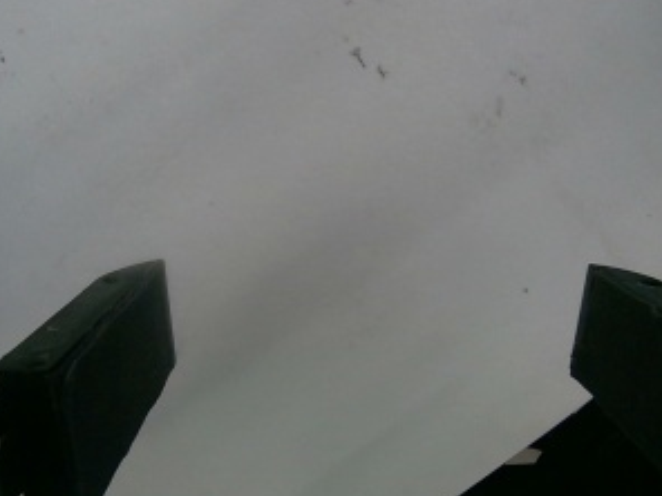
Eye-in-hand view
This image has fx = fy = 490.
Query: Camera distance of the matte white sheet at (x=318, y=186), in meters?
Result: Approximately 0.180 meters.
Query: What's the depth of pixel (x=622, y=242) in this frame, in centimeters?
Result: Approximately 19.2 centimeters.
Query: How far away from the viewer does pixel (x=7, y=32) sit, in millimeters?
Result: Approximately 165 millimeters.
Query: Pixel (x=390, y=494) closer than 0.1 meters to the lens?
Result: No.
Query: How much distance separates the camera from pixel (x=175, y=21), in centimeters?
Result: Approximately 17.0 centimeters.
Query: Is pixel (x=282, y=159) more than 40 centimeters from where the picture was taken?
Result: No.
